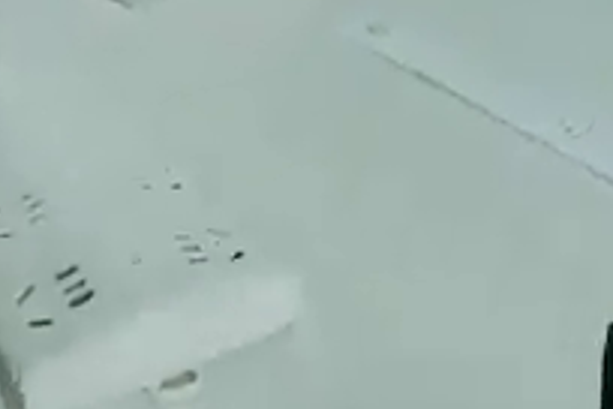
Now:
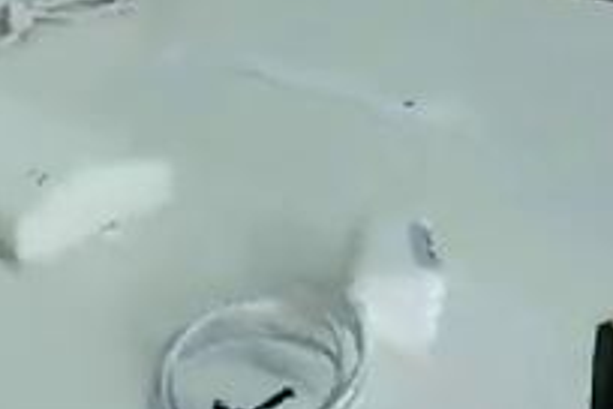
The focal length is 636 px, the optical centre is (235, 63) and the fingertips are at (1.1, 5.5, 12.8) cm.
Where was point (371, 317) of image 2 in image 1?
out of view
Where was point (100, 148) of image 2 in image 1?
[206, 214]
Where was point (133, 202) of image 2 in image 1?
[230, 332]
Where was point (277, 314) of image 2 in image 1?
out of view
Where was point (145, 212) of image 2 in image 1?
[251, 340]
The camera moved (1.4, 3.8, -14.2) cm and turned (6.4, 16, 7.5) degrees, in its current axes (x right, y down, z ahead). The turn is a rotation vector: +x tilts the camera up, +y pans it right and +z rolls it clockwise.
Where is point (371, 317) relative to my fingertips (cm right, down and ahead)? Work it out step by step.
Match in image 1: out of view, so can't triangulate
Estimated depth ≈ 21.1 cm
Right of the camera ≈ 4.9 cm
Down from the camera ≈ 9.1 cm
From the fingertips = (right, down, depth) - fingertips = (4.9, 9.1, 21.1) - (1.1, 5.5, 12.8) = (3.8, 3.6, 8.3) cm
Between the fingers? no
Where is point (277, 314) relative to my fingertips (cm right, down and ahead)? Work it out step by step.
Match in image 1: out of view, so can't triangulate
Estimated depth ≈ 22.8 cm
Right of the camera ≈ 1.6 cm
Down from the camera ≈ 9.6 cm
From the fingertips = (right, down, depth) - fingertips = (1.6, 9.6, 22.8) - (1.1, 5.5, 12.8) = (0.5, 4.1, 10.0) cm
Between the fingers? no
